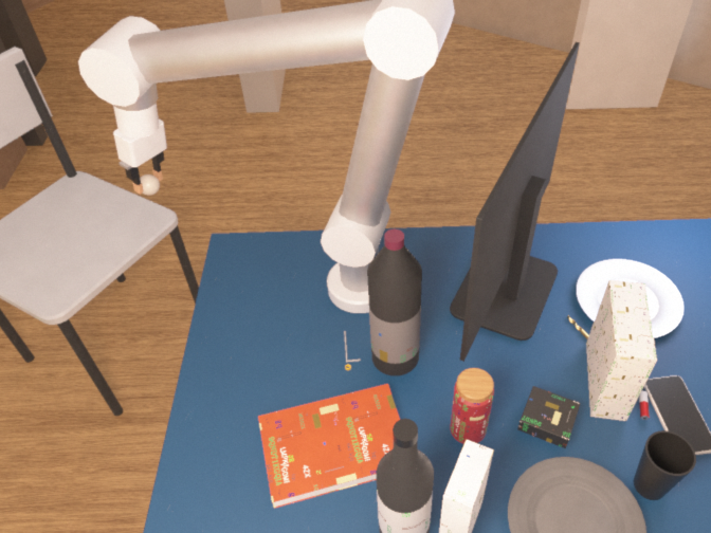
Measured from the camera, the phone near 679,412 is 1068 mm away.
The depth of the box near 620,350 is 955 mm.
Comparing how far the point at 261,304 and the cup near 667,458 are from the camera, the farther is the point at 261,304.
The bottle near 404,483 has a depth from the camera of 802 mm.
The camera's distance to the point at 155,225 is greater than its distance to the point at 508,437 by 709 mm.
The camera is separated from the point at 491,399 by 976 mm.
